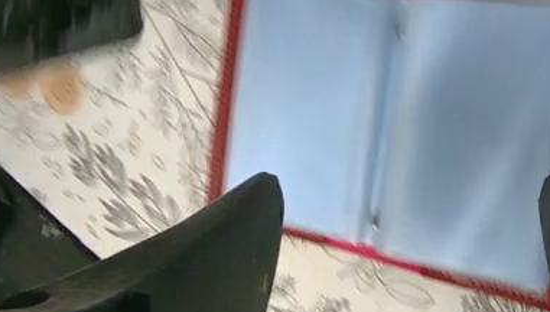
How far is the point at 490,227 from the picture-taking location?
0.205 metres

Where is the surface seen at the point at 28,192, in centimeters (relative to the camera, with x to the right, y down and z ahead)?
(-12.6, 1.8, 36.5)

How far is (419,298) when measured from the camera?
23.5cm

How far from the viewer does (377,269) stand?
0.803 ft

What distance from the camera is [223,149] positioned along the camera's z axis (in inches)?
10.82

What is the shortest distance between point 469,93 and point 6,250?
10.88 inches

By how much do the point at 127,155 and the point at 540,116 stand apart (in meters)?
0.200

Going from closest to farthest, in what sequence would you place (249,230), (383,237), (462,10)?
(249,230) → (462,10) → (383,237)

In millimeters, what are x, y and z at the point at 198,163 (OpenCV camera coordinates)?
(-32, 3, 294)

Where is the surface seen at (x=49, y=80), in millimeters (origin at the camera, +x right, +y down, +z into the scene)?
(-112, -40, 348)

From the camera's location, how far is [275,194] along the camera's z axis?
0.146m

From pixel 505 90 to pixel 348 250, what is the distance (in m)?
0.092

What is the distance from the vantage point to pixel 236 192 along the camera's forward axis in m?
0.132

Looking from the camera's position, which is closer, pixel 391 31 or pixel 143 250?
pixel 143 250

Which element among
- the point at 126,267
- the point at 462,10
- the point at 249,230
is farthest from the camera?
the point at 462,10

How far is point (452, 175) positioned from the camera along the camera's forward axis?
21.2cm

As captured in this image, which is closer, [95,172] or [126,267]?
[126,267]

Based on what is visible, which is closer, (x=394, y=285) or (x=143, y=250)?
(x=143, y=250)

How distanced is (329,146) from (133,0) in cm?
14.5

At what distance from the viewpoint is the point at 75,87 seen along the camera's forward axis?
0.337m

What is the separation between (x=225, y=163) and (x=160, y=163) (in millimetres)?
47

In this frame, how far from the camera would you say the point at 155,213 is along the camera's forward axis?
31.2cm

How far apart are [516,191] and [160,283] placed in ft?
0.474
